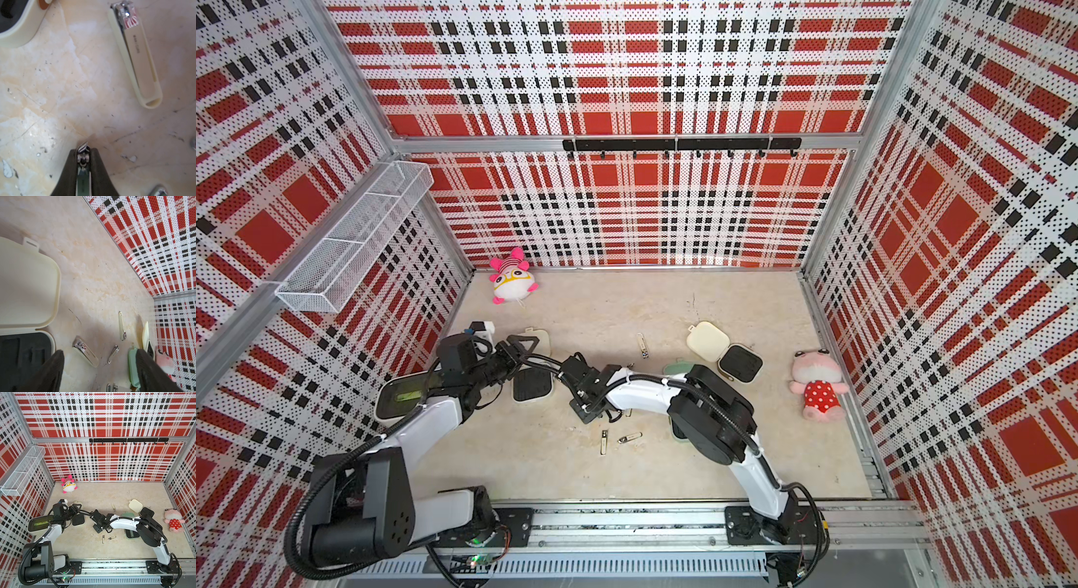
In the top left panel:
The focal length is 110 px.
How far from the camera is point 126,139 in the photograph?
0.107 meters

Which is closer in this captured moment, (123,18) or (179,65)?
(123,18)

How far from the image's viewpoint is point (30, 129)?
9.1 cm

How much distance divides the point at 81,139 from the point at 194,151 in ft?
0.346

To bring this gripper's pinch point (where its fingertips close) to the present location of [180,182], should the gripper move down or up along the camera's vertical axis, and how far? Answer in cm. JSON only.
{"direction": "down", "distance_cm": 2.4}

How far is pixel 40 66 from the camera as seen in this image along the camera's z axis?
0.091m

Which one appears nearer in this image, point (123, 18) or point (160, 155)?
point (123, 18)

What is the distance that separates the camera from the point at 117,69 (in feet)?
0.338

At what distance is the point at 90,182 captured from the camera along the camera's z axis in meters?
0.092

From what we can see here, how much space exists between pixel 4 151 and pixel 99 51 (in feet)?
0.396

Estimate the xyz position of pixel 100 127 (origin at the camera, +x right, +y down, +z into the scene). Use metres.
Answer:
(0.002, 0.025, 0.102)

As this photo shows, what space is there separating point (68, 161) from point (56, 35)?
96mm

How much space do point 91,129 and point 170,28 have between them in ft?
0.367

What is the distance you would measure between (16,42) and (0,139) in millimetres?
81

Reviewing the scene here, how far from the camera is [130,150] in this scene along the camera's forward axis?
0.108 metres

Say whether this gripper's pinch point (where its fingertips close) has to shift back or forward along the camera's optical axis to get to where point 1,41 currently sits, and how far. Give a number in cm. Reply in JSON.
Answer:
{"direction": "back", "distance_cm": 2.2}

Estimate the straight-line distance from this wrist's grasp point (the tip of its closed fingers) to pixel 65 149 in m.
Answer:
0.017

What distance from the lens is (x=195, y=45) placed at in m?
0.115

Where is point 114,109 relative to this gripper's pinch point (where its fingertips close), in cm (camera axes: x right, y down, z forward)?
(2.8, -4.0, 0.9)

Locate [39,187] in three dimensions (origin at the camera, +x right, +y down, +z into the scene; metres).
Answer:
(-0.054, 0.076, 0.095)

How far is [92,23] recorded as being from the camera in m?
0.098

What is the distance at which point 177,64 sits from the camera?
11.3 cm

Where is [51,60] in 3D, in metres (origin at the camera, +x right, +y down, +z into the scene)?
(-0.042, -0.031, 0.092)

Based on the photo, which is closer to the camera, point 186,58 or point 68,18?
point 68,18
